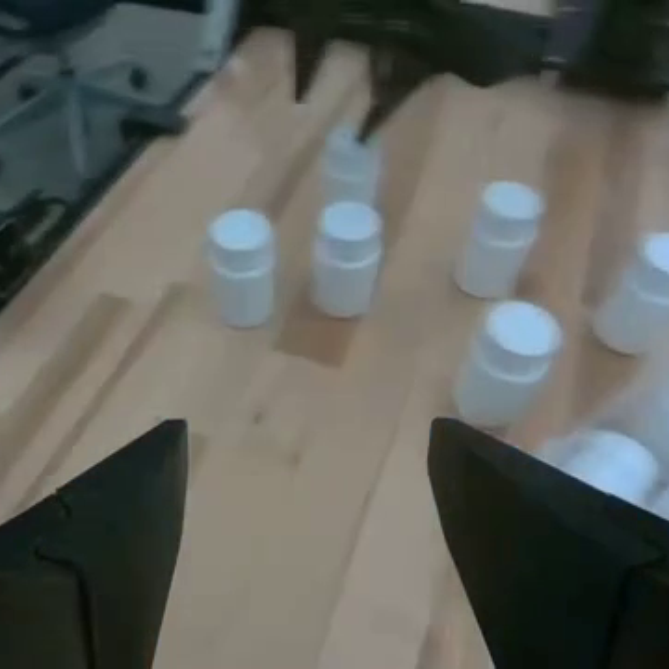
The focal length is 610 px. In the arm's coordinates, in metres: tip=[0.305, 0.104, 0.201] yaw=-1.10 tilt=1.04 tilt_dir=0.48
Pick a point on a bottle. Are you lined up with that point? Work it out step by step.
Bottle: pixel (500, 242)
Going straight down, the gripper lands: below the image
Offset right in the image ~ 0.141 m
Offset up in the image ~ 0.228 m
Image right, in the arm's axes = (cos(yaw), sin(yaw)) = (cos(-1.10), sin(-1.10)) = (0.454, -0.891)
Image up, in the arm's axes = (-sin(yaw), cos(yaw)) = (0.891, 0.454)
Move = offset right * image right + offset up * image up = 0.141 * (0.454, -0.891) + 0.228 * (0.891, 0.454) = (0.267, -0.022) m
Goal = tip + move = (0.305, 0.104) + (0.267, -0.022) = (0.572, 0.082) m
Length of the move = sqrt(0.267**2 + (-0.022)**2) = 0.268 m
Lined up (within 0.02 m)? 0.268 >= 0.02, so no
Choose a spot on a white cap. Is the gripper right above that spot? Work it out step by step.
White cap: pixel (240, 240)
Going straight down, the gripper lands: below the image
Offset right in the image ~ -0.020 m
Offset up in the image ~ 0.211 m
Image right, in the arm's axes = (cos(yaw), sin(yaw)) = (cos(-1.10), sin(-1.10)) = (0.454, -0.891)
Image up, in the arm's axes = (-sin(yaw), cos(yaw)) = (0.891, 0.454)
Move = offset right * image right + offset up * image up = -0.020 * (0.454, -0.891) + 0.211 * (0.891, 0.454) = (0.179, 0.114) m
Goal = tip + move = (0.305, 0.104) + (0.179, 0.114) = (0.484, 0.218) m
Length of the move = sqrt(0.179**2 + 0.114**2) = 0.212 m
Lined up (within 0.02 m)? 0.212 >= 0.02, so no
